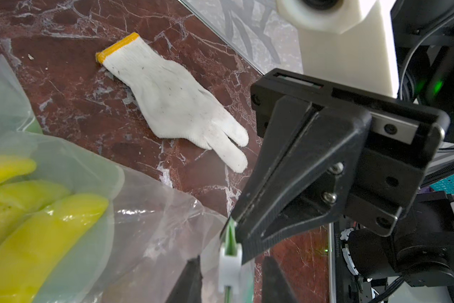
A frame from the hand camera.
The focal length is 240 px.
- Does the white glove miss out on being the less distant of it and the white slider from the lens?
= yes
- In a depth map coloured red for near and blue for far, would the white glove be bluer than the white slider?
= yes
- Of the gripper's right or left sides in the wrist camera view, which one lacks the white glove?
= right
